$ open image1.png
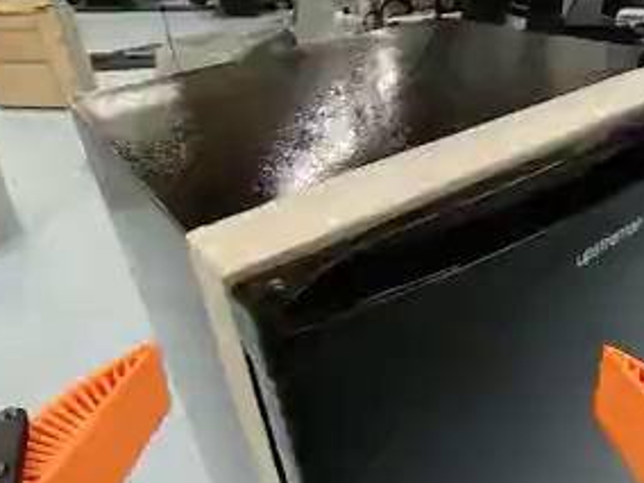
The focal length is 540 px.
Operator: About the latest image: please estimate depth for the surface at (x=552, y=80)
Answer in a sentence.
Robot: The surface at (x=552, y=80) appears at a camera distance of 41.7 cm.
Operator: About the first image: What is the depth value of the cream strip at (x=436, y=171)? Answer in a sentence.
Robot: The cream strip at (x=436, y=171) has a depth from the camera of 29.6 cm.
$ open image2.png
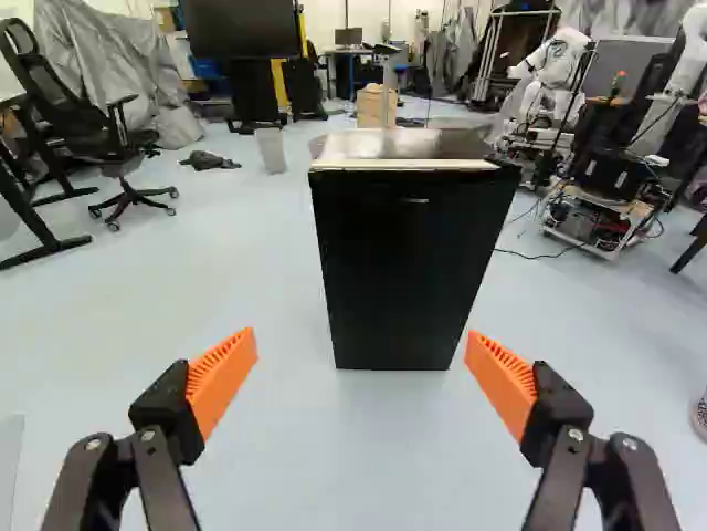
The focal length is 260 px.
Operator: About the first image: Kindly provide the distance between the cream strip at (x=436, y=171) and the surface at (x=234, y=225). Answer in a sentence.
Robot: As the crow flies, the cream strip at (x=436, y=171) to the surface at (x=234, y=225) is 11.3 cm.
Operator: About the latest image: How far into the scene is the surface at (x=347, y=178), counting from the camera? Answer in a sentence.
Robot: The range from the camera to the surface at (x=347, y=178) is 57.4 cm.
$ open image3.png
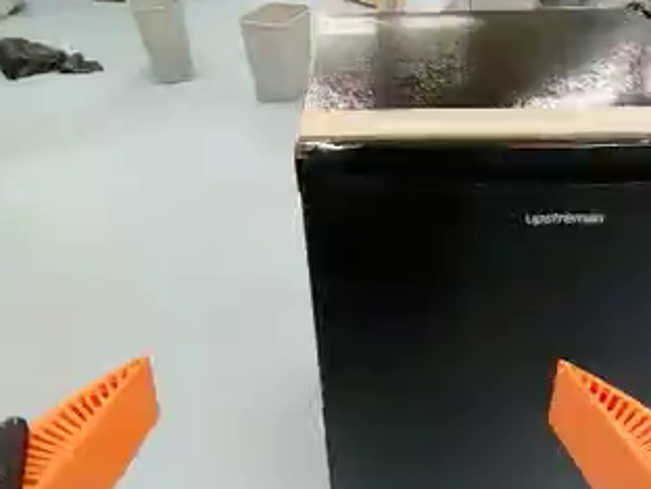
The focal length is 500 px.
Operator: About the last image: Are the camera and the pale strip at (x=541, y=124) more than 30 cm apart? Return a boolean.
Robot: true
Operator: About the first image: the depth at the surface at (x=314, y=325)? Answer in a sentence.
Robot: The camera is separated from the surface at (x=314, y=325) by 23.5 cm.
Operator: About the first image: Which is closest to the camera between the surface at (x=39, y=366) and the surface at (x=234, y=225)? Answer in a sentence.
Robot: From the camera's viewpoint, the closer of the surface at (x=39, y=366) and the surface at (x=234, y=225) is the surface at (x=234, y=225).
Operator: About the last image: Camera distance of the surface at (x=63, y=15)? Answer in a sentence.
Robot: The surface at (x=63, y=15) appears at a camera distance of 377.1 cm.
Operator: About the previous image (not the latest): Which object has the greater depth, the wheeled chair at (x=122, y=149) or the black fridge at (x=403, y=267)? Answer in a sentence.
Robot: In terms of distance to the camera, between the wheeled chair at (x=122, y=149) and the black fridge at (x=403, y=267) the larger belongs to the wheeled chair.
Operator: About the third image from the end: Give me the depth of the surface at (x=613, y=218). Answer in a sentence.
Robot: The distance from the camera to the surface at (x=613, y=218) is 31.9 cm.
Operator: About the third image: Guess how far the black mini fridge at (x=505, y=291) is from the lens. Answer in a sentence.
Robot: Seen from the camera, the black mini fridge at (x=505, y=291) lies at a depth of 48.3 cm.
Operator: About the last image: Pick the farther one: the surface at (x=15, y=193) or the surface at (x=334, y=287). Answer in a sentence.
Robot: Between the surface at (x=15, y=193) and the surface at (x=334, y=287), the greater distance from the camera belongs to the surface at (x=15, y=193).
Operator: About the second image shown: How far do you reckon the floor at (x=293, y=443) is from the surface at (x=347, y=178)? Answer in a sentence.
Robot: Measured point to point, the floor at (x=293, y=443) and the surface at (x=347, y=178) are 82.5 cm apart.
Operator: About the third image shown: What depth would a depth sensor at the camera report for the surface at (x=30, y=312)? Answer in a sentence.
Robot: The distance from the camera to the surface at (x=30, y=312) is 138.3 cm.
